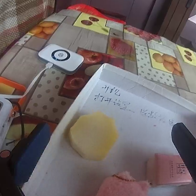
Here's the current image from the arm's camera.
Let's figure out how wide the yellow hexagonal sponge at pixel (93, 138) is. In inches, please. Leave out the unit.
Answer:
2.5
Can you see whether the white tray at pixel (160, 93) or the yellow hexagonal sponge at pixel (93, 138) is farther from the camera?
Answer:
white tray
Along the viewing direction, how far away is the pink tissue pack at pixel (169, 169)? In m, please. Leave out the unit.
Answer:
0.175
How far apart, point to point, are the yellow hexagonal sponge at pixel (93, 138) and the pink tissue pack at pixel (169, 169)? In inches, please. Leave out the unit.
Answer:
4.8
